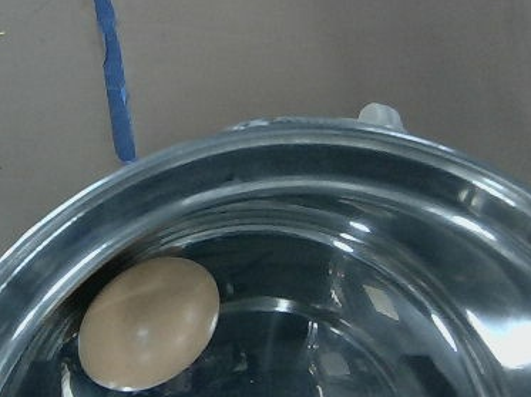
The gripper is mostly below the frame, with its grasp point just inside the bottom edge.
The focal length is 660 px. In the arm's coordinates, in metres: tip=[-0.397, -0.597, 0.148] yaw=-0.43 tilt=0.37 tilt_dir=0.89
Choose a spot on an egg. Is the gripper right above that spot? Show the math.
Egg: pixel (147, 327)
Spot straight below the gripper: (190, 362)
Error right in the image ≈ -0.016 m
Error up in the image ≈ 0.013 m
Image right, in the arm's axes = (cos(yaw), sin(yaw)) = (cos(-0.43), sin(-0.43)) = (0.909, -0.417)
Image up, in the arm's axes = (-sin(yaw), cos(yaw)) = (0.417, 0.909)
Move = error right × image right + error up × image up = -0.016 × (0.909, -0.417) + 0.013 × (0.417, 0.909) = (-0.009, 0.018) m
Goal = tip + move = (-0.397, -0.597) + (-0.009, 0.018) = (-0.406, -0.579) m
Distance to move = √((-0.009)² + 0.018²) = 0.02012 m
Lined up (within 0.02 m)? 0.02012 ≥ 0.02, so no
